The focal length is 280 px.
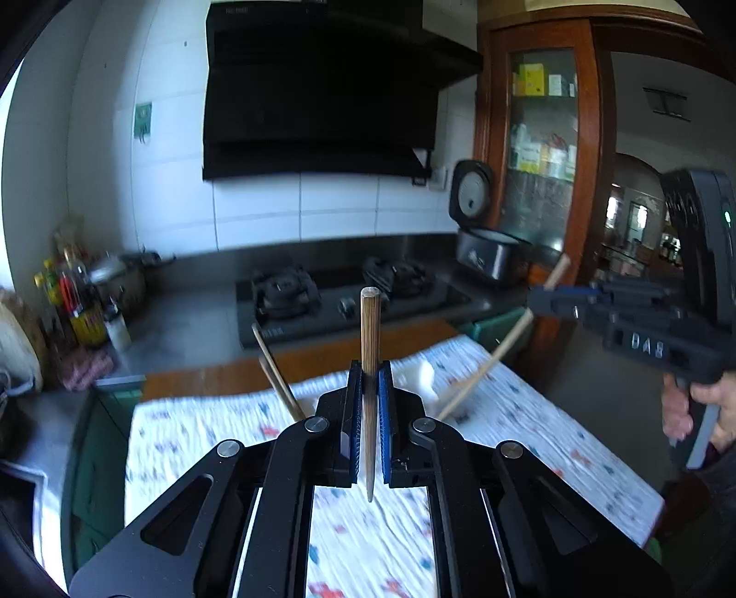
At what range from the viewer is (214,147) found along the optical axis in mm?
739

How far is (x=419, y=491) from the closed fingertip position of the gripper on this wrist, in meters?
0.319

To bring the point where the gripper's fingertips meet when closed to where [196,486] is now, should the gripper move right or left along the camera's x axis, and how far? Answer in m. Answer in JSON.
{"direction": "left", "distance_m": 0.042}

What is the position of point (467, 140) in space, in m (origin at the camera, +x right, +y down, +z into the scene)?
(0.481, -0.784, 1.206)

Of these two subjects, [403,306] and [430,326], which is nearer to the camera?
[430,326]

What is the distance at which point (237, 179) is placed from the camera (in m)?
0.874

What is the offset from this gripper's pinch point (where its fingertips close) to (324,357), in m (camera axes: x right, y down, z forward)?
(-0.105, 0.099, 0.487)

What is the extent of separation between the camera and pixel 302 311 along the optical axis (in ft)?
2.700

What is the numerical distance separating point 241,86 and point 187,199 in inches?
17.28

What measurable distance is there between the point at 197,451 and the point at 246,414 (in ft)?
0.388

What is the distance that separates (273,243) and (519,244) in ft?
3.152

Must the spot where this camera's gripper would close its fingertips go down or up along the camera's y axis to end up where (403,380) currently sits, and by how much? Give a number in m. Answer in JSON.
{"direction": "down", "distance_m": 0.082}

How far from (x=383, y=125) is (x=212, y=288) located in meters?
0.872

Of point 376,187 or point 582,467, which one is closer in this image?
point 582,467

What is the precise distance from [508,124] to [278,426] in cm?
145.3

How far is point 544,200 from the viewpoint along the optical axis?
1032 millimetres

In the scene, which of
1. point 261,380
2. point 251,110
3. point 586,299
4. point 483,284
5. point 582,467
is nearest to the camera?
point 586,299

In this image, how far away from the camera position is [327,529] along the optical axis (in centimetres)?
27.0

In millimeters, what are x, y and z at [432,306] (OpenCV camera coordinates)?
(197, 28, 902)

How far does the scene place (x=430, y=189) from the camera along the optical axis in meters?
1.239

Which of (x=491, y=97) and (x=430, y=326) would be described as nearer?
(x=430, y=326)

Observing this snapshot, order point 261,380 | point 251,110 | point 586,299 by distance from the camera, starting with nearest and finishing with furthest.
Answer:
1. point 586,299
2. point 261,380
3. point 251,110

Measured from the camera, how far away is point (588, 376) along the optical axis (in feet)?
5.576

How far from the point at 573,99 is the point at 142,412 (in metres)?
1.688

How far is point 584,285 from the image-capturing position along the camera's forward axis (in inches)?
39.27

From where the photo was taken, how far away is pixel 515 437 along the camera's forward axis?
0.409 meters

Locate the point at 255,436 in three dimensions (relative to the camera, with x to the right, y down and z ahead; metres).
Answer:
(-0.190, 0.228, 0.399)
